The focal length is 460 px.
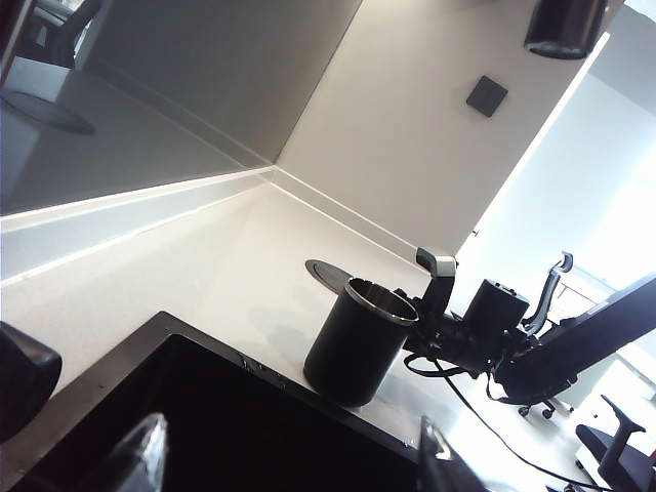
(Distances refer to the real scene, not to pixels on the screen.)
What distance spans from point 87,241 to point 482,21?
1.167 meters

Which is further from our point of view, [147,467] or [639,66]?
[639,66]

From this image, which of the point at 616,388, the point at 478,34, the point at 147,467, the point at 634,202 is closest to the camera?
the point at 147,467

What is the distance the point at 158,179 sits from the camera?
65.2cm

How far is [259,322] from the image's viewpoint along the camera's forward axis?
1.825 ft

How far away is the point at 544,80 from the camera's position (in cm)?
126.8

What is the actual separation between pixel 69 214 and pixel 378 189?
101.4 centimetres

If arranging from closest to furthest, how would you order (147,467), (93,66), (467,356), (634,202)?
1. (147,467)
2. (93,66)
3. (467,356)
4. (634,202)

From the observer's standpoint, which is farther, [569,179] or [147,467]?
[569,179]

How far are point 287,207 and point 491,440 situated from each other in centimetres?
80.7

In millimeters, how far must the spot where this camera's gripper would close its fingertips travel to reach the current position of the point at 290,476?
362

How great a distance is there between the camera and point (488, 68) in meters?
1.276

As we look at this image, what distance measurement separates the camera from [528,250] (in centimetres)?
360.6

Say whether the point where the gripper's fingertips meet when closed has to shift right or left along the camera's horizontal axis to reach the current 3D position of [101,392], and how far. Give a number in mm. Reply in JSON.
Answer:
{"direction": "left", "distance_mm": 154}

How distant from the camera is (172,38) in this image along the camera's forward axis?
19.45 inches

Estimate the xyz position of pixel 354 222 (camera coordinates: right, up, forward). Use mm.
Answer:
(52, 73, 1388)

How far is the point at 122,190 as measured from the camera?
0.565 meters

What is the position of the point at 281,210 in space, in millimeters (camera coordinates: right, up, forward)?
(-140, 92, 1167)

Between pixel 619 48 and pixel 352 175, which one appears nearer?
pixel 352 175

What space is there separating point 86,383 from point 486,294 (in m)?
0.443

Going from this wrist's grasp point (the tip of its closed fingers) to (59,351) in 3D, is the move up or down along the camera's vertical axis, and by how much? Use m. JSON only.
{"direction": "down", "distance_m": 0.039}

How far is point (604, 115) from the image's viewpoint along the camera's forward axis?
340.1 centimetres

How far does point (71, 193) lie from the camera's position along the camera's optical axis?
465 millimetres

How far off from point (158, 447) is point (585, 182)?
392.0 centimetres

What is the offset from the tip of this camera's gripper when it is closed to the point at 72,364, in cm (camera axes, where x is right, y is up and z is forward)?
(-18.3, -4.7, 24.4)

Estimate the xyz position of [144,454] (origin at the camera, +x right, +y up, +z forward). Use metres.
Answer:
(-0.035, -0.037, 0.084)

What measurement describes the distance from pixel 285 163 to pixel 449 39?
0.568 meters
